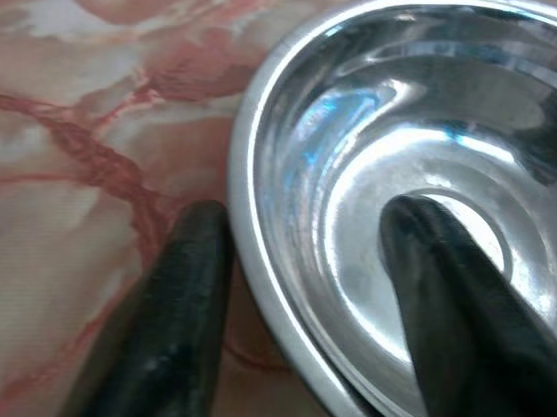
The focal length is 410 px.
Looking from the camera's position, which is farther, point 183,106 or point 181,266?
point 183,106

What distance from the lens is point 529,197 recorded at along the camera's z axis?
0.503 feet

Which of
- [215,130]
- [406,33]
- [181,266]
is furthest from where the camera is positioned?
[215,130]

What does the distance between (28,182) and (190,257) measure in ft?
0.312

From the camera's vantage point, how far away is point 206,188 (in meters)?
0.145

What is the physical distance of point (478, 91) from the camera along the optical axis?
0.492 ft

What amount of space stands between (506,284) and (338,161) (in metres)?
0.089

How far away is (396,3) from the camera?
0.121 metres

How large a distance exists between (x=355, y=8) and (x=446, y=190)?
0.254 ft

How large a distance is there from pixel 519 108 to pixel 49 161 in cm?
17.5

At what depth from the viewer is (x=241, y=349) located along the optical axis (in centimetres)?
11.8

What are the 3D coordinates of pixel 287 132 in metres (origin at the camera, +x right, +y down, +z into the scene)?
(0.002, -0.022, 0.117)

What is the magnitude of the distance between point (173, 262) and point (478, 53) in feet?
0.429

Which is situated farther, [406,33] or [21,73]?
[21,73]

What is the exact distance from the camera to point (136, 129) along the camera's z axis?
15.4 centimetres

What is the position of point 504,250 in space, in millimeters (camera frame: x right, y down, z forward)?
(84, 15, 148)

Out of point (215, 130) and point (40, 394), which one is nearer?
point (40, 394)

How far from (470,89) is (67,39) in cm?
16.9

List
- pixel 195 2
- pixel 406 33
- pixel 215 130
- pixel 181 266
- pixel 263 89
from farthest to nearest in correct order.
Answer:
pixel 195 2, pixel 215 130, pixel 406 33, pixel 263 89, pixel 181 266

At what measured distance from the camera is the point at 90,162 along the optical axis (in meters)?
0.145

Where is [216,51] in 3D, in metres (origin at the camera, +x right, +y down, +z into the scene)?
(-0.028, -0.071, 0.179)

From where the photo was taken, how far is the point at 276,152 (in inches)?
4.36

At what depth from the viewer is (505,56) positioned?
14.1 centimetres
